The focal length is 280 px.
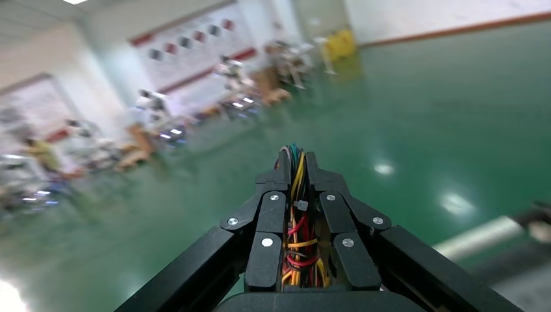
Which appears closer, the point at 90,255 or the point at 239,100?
the point at 90,255

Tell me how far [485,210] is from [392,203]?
1.969 ft

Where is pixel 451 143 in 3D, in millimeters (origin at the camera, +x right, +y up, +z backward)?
(1694, 155, -2747)

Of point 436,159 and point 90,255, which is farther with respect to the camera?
point 90,255

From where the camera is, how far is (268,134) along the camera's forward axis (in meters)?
5.149

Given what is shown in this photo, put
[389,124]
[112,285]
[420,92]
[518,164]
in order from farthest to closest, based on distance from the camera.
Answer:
[420,92] > [389,124] > [112,285] > [518,164]

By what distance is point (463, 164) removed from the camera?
2.380 m

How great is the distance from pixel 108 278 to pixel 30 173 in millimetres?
5374

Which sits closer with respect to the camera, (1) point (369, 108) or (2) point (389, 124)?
(2) point (389, 124)

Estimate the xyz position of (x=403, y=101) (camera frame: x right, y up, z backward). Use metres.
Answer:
(1.904, 0.872, -4.283)

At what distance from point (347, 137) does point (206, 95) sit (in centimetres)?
506.1

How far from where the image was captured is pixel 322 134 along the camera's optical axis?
165.50 inches

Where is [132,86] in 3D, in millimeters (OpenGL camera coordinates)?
(-3629, 1815, -7061)

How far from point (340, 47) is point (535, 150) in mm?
6784

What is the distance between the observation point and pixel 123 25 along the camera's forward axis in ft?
21.976

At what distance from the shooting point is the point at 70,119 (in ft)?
21.688

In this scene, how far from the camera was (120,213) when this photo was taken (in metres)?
4.070

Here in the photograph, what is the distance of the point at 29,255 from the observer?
377.4 cm

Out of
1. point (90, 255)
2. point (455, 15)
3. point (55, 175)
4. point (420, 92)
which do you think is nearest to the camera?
point (90, 255)

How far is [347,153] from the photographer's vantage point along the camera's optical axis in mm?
3325

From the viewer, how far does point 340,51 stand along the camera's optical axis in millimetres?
8241

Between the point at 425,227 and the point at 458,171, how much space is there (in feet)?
2.442

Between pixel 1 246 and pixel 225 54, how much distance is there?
6022mm
